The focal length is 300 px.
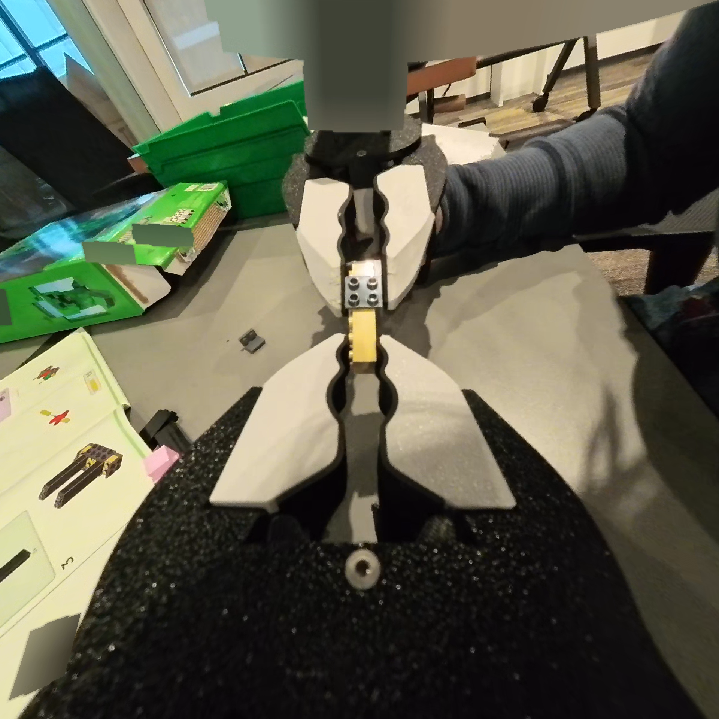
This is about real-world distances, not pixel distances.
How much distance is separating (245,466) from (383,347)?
0.066 meters

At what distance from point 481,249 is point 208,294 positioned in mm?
310

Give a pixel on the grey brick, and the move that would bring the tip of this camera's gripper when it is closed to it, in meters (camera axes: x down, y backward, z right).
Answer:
(363, 291), offset (-0.021, 0.011, 0.001)

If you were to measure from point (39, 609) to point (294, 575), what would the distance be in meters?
0.224

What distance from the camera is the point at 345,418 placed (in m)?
0.202

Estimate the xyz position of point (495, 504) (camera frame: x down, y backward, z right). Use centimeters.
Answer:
(3.1, -6.4, 2.9)

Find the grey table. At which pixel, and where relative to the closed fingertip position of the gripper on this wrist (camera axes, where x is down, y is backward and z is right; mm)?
[525,350], offset (3, -60, 112)

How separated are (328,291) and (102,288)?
1.106ft

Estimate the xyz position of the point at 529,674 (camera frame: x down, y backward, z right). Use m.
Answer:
(0.042, -0.040, 0.022)

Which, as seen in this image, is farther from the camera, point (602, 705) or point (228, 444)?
point (228, 444)

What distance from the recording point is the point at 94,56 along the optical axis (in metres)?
2.829

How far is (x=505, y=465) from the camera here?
0.236ft

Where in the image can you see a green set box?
[89, 268]

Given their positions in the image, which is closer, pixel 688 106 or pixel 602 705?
pixel 602 705

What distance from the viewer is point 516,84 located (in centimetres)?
286.2

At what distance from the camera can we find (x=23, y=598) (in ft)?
0.551

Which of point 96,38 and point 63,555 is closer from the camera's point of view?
point 63,555

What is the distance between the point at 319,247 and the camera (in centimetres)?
14.7

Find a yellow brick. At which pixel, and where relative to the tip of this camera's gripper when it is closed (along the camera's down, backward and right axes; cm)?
(364,335), offset (-0.1, 1.9, 0.2)

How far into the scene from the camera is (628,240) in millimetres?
327

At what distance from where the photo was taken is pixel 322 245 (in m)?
0.147
